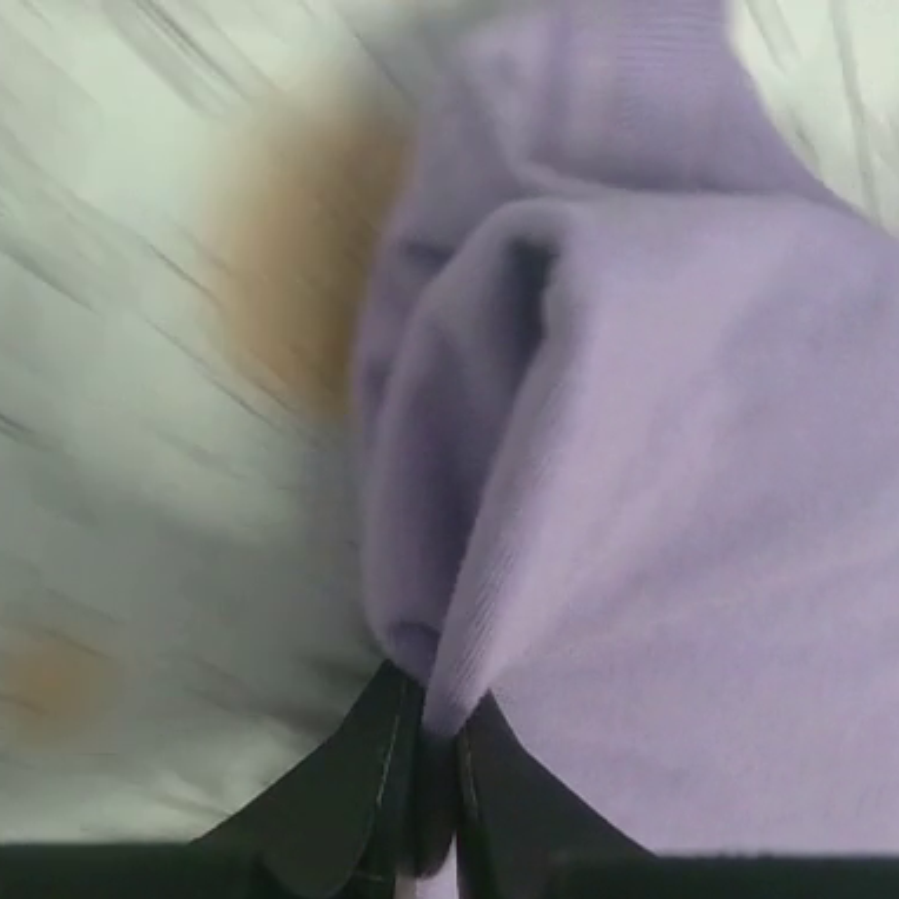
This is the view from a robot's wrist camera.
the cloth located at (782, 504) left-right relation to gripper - right
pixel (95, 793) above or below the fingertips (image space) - below
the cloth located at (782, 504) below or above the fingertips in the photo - above
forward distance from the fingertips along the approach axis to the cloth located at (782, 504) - 4.0 centimetres
